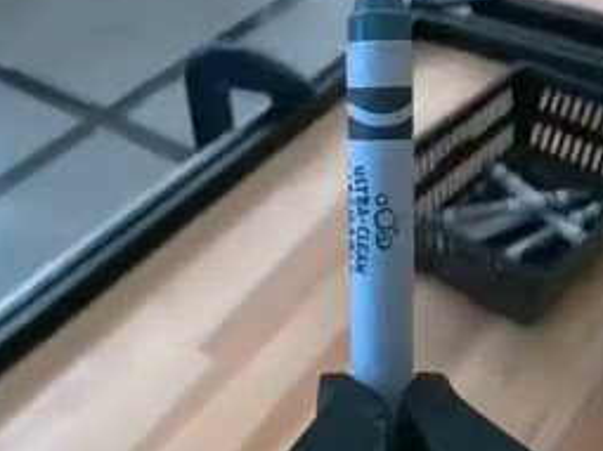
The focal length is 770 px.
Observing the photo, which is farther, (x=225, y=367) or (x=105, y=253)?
(x=105, y=253)

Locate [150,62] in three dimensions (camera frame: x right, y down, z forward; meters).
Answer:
(-0.470, -0.505, 2.447)

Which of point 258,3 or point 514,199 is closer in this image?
point 514,199

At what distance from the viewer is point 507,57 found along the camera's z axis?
0.56 metres

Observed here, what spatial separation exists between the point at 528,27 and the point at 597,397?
1.128 ft

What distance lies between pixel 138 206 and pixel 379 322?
362mm

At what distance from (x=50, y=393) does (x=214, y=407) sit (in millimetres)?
83

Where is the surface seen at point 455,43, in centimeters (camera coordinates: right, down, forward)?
(11.6, -13.6, 58.5)

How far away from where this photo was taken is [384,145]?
98 mm

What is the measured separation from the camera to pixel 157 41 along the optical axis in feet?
8.37

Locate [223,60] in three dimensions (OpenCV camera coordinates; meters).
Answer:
(-0.051, -0.109, 0.520)

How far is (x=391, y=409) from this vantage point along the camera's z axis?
9.3cm

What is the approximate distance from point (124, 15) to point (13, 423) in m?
2.53

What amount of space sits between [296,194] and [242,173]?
3.9cm

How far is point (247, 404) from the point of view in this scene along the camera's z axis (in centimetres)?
35.6

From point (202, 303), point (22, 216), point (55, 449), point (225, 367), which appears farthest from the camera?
point (22, 216)

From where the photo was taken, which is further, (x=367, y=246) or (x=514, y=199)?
(x=514, y=199)

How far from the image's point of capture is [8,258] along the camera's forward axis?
1799 millimetres

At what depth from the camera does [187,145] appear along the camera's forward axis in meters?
2.08

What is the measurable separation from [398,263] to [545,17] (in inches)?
21.30

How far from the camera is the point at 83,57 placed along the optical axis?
2.51 metres

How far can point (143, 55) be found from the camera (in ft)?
8.13

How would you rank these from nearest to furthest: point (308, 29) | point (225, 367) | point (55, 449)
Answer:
point (55, 449)
point (225, 367)
point (308, 29)
